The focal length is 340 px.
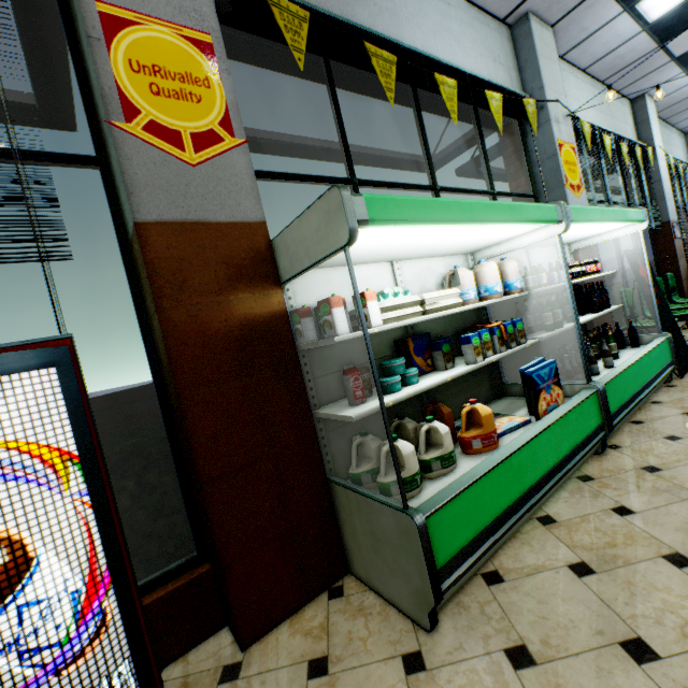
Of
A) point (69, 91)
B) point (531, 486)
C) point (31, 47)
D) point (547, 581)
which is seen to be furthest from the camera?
point (69, 91)

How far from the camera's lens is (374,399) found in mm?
2137

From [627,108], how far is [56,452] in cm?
1094

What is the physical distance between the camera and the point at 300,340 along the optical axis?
2.14 meters

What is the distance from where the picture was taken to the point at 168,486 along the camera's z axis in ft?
6.72

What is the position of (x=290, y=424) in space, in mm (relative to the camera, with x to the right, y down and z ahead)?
(-315, 473, 2033)

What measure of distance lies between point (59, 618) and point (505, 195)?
5.23 meters

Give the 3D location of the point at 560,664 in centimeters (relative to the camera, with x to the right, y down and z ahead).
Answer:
(85, 126, 136)

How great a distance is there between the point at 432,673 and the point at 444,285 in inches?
91.6

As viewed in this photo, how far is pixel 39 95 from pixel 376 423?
12.1 feet

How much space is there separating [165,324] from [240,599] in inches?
57.6

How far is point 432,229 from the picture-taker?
203cm

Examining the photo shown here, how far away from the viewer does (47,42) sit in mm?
2346

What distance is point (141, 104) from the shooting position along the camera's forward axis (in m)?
1.75

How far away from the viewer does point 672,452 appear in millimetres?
2645

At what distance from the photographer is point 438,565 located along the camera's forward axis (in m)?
1.60

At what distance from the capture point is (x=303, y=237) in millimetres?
1783

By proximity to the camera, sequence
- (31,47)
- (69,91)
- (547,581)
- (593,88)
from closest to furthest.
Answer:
(547,581) < (31,47) < (69,91) < (593,88)

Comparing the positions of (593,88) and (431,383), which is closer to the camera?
(431,383)

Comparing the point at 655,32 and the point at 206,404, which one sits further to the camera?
the point at 655,32

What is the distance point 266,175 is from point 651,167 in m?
9.28

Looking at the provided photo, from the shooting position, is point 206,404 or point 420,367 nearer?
point 206,404

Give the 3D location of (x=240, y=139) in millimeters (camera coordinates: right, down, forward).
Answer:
(-615, -1215, 2041)
